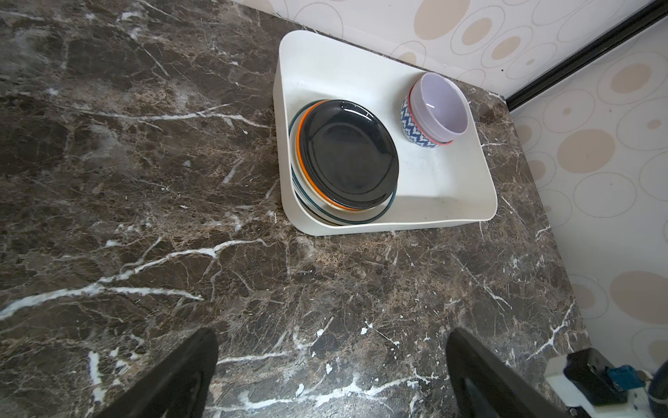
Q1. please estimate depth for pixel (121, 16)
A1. About 292 millimeters

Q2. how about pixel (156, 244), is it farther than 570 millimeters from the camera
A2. Nope

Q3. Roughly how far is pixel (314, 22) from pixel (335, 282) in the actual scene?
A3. About 438 millimeters

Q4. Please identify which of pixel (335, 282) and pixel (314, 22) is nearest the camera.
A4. Pixel (335, 282)

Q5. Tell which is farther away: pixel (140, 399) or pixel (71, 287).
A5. Pixel (71, 287)

